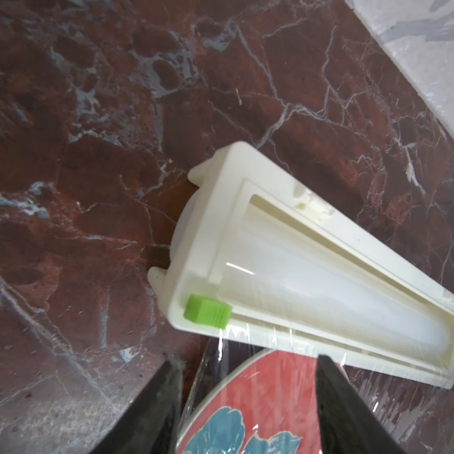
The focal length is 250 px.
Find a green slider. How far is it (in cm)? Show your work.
Position in the image: (205, 311)
Edge pixels: (186, 306), (229, 318)
Span in the image = √((229 - 186)² + (318 - 306)²) = 45 px
Physical span ≈ 2.1 cm
Distance = focal length · physical span / span in the image = 250 · 2.1 / 45 = 11.7 cm
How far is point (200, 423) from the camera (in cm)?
18.5
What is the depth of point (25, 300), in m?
0.147
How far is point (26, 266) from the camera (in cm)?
14.7
